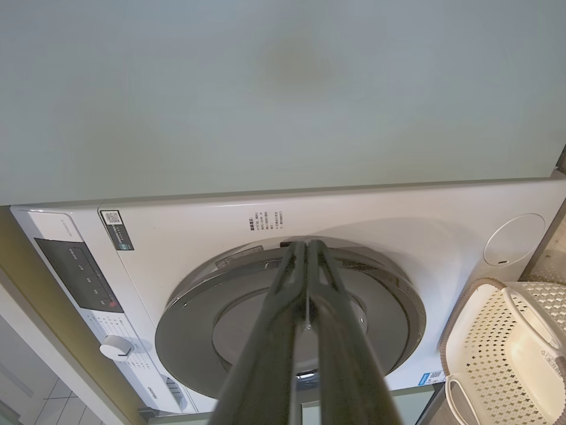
Query: Is the spot at pixel (65, 333) or is the spot at pixel (43, 66) the farther one from the camera? Use a full sentence.
Result: In terms of distance to the camera, between the spot at pixel (65, 333) and the spot at pixel (43, 66) the larger belongs to the spot at pixel (65, 333).
Query: Depth reading at the spot at pixel (125, 73)? A rough figure will do. Use a full sentence.
Result: The camera is separated from the spot at pixel (125, 73) by 29 cm.
Query: Does the spot at pixel (397, 128) lie beyond 43 cm of the camera?
Result: nope
Query: Of the spot at pixel (513, 398) and the spot at pixel (395, 246), which one is farther from the camera? Use a full sentence.
Result: Between the spot at pixel (395, 246) and the spot at pixel (513, 398), the more distant from the lens is the spot at pixel (513, 398).
Query: Estimate the distance between the camera and the spot at pixel (236, 95). A rough figure will do. Use a full sentence.
Result: Seen from the camera, the spot at pixel (236, 95) lies at a depth of 30 cm.
